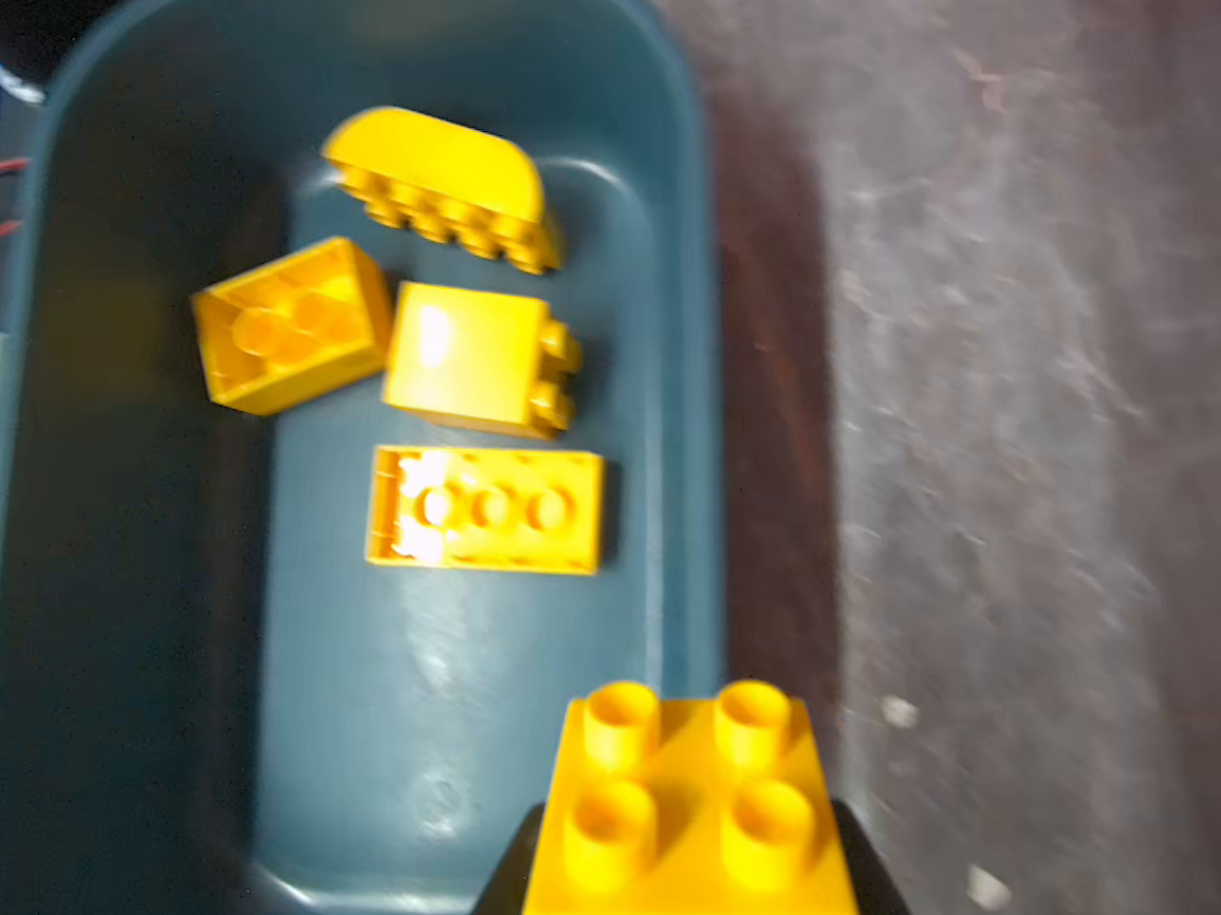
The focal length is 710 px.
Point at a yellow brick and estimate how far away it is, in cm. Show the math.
Position in the image: (688, 909)
Opposite edges: (529, 889), (851, 889)
Size in the image = 851 - 529 = 322 px
Physical size ≈ 2.9 cm
Distance = focal length × physical size / size in the image = 710 × 2.9 / 322 = 6.4 cm
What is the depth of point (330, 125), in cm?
22.0
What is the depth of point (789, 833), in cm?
6.7
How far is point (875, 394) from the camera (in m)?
0.215
